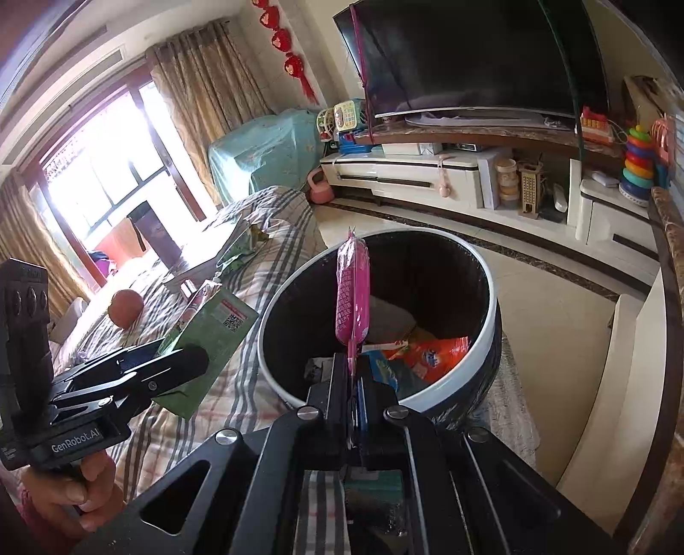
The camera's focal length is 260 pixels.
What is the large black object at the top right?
It is a flat-screen television.
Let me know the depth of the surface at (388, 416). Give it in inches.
3 inches
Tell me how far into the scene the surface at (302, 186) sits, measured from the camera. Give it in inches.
69 inches
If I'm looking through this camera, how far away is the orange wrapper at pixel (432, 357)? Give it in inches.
8 inches
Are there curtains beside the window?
Yes, patterned curtains.
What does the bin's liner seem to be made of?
Thin black plastic
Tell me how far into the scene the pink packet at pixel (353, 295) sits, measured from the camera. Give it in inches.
4 inches
